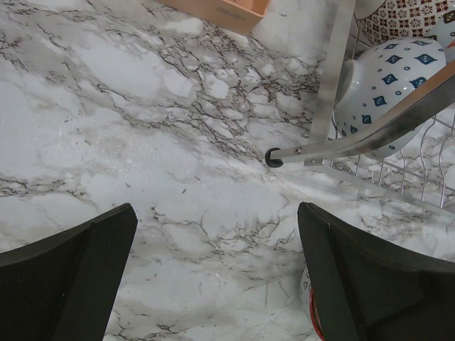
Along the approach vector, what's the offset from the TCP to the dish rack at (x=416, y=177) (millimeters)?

roughly 180 millimeters

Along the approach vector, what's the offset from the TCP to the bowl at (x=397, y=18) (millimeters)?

roughly 204 millimeters

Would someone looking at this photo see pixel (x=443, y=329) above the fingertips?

no

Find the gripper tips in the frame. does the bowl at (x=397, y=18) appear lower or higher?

higher

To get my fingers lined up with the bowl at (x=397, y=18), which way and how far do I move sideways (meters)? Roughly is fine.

0.17 meters to the right

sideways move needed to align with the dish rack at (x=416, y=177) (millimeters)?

290 millimeters to the right

